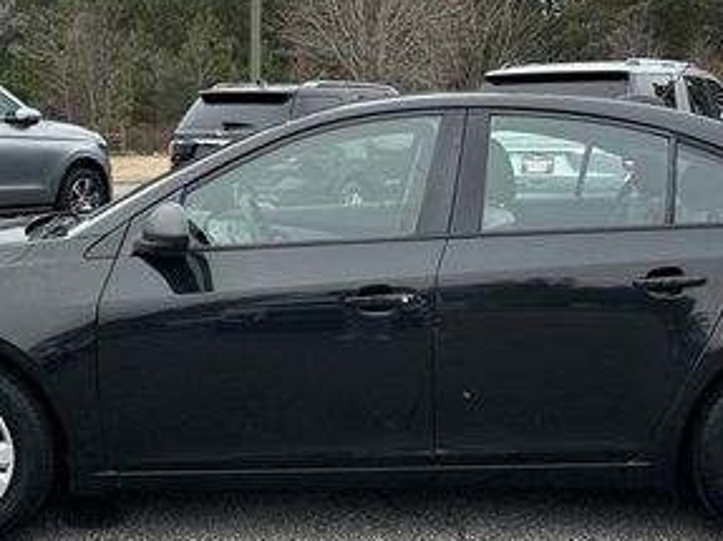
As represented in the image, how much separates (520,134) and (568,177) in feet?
0.73

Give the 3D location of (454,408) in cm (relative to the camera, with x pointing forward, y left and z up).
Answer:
(419, -31, -46)

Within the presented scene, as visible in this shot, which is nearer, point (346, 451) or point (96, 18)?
point (346, 451)

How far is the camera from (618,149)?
440 cm

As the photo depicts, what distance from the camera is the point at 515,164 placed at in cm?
435

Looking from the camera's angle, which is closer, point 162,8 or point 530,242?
point 530,242

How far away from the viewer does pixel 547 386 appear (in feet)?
13.7

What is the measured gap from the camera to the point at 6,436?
421cm

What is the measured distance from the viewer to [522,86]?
905 centimetres

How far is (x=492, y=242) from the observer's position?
424 centimetres

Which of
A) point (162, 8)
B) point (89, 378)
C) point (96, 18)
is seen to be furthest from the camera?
point (162, 8)

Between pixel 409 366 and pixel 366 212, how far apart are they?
0.56m

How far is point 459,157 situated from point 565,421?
0.97 meters

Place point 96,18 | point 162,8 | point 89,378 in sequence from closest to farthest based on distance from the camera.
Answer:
point 89,378 < point 96,18 < point 162,8

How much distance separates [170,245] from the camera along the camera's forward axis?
4147 mm

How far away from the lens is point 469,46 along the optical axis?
142ft

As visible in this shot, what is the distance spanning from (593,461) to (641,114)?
1227 millimetres

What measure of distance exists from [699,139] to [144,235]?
1.93 meters

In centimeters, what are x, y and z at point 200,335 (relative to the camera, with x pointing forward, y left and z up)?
(416, 53, -22)

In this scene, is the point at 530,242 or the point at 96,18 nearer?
the point at 530,242

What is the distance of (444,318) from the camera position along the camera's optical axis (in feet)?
13.6

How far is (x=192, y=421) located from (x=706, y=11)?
52.6 metres

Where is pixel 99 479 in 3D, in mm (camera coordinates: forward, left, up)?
(4245, 884, -706)
